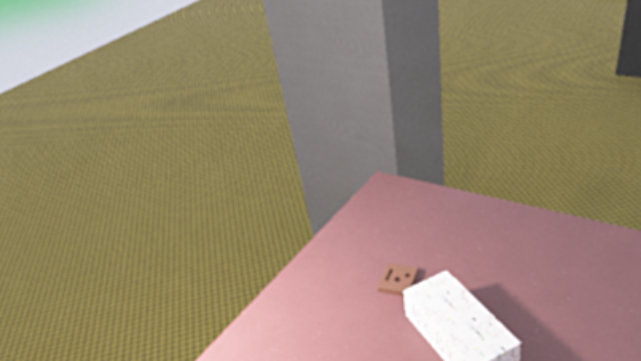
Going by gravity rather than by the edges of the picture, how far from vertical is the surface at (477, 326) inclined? 90°
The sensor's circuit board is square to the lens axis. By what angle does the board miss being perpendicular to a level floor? 33°
